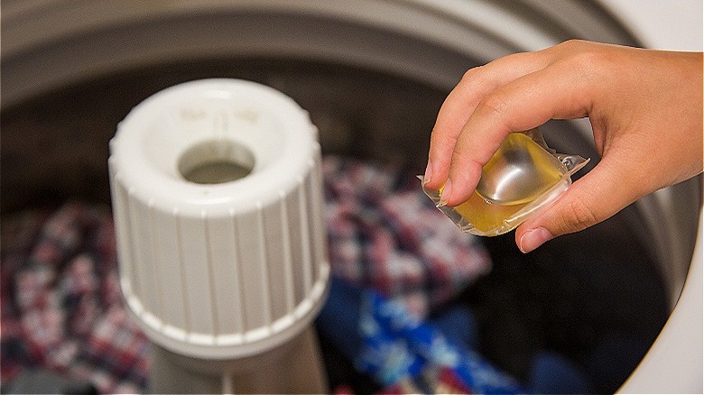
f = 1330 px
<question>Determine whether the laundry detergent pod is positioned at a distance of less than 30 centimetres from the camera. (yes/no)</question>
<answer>no</answer>
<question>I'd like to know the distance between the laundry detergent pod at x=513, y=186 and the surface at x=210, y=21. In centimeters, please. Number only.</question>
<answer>24.5</answer>
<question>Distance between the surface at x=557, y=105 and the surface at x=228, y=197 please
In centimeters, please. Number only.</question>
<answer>12.8</answer>
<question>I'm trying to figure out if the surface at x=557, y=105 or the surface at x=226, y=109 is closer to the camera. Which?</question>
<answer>surface at x=557, y=105</answer>
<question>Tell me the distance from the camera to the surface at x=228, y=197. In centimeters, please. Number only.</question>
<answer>48.7</answer>
